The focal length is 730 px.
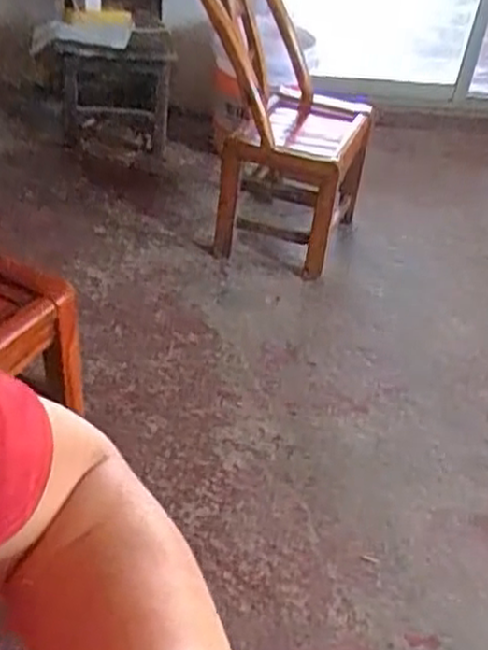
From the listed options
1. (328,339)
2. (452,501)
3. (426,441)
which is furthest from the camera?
(328,339)

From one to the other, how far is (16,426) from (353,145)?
5.522 ft

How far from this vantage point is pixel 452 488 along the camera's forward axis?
1.420 meters

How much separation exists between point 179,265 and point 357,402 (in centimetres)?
55.2

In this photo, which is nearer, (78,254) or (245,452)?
(245,452)

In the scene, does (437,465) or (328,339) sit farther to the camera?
(328,339)

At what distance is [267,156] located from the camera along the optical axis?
1.718 meters

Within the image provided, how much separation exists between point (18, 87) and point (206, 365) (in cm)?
101.8

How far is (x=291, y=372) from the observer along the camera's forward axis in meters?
1.582

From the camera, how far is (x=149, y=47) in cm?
188.7

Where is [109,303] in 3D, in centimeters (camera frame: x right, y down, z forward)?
(-30.8, -4.9, 169.9)

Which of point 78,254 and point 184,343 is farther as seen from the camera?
point 78,254

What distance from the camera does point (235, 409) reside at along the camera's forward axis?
151.7 centimetres

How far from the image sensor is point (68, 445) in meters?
0.359

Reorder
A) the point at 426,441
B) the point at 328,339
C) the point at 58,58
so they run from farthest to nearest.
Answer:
the point at 58,58 → the point at 328,339 → the point at 426,441

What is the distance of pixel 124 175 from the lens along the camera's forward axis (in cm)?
206.6

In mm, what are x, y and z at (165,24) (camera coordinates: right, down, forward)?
(-205, -780, 1976)

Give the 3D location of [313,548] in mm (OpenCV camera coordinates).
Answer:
(123, 397, 1274)

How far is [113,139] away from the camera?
2011 millimetres

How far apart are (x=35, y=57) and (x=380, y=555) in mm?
1599

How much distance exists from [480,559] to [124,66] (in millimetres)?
1444

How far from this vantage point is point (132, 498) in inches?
13.58

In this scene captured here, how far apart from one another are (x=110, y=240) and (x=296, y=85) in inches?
24.58
